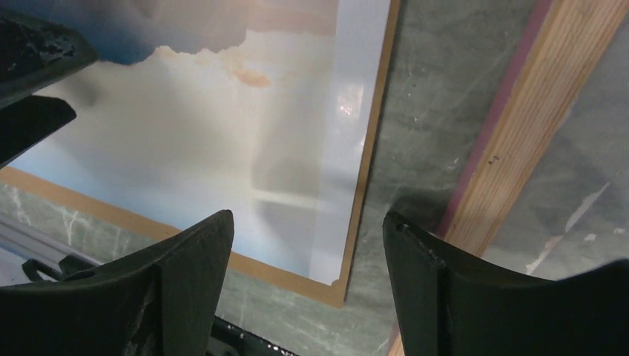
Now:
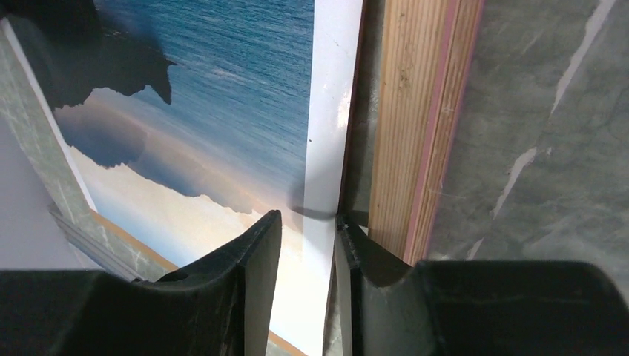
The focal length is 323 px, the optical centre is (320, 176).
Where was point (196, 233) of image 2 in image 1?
[189, 142]
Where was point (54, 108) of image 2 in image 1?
out of view
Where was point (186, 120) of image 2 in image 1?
out of view
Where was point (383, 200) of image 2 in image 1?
moved
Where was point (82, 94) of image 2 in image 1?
out of view
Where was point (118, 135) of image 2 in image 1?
out of view
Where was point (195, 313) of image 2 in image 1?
on the gripper
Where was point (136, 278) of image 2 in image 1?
[69, 256]
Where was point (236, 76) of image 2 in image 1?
out of view
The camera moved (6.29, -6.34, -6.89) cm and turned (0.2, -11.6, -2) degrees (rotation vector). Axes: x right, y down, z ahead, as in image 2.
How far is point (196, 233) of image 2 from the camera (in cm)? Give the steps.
Match in image 1: (189, 142)
Lens distortion: small
Corrected for the turn = (189, 142) rotated by (-0.2, 11.6, 2) degrees = (261, 142)
Disparity in y = 142 - 233 = -91 px
Pixels from centre = 142 - 176 = -34 px
Depth = (focal length · move down - pixels from centre · move ahead) / disparity = (323 · (-6.34) - (-34) · (-6.89)) / (-91) = (-2047.82 - 234.26) / (-91) = -2282.08 / (-91) = 25.1 cm
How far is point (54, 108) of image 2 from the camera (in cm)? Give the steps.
Match in image 1: out of view, so can't triangulate
Depth by eye ≈ 27.6 cm
